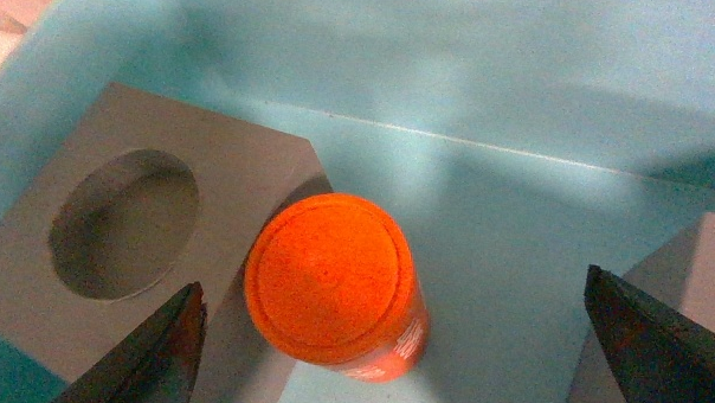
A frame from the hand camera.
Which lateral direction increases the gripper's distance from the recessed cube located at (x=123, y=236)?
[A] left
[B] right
[B] right
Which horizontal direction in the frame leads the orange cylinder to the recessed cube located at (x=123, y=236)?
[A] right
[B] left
[B] left
